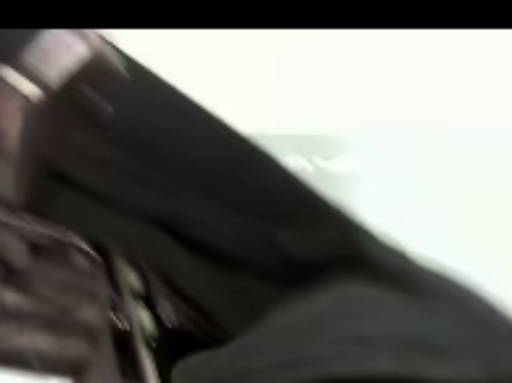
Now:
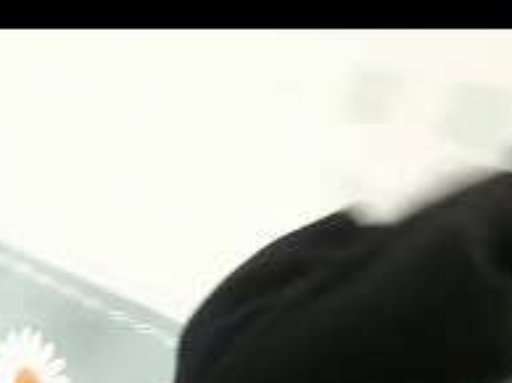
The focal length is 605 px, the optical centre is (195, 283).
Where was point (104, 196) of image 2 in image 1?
out of view
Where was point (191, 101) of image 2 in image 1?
out of view
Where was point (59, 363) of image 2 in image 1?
out of view
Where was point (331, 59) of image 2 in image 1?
out of view
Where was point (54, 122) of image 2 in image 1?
out of view
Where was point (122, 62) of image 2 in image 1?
out of view
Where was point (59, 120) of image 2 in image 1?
out of view
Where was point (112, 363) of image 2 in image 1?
out of view
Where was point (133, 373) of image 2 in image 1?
out of view
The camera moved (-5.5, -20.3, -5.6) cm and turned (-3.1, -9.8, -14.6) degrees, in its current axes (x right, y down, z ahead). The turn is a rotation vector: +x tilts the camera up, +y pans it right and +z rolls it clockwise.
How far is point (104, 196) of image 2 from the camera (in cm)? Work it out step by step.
Same point in image 1: out of view, so can't triangulate
Depth by eye ≈ 60.7 cm
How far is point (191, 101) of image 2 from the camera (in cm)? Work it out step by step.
Same point in image 1: out of view, so can't triangulate
Depth by eye ≈ 54.8 cm
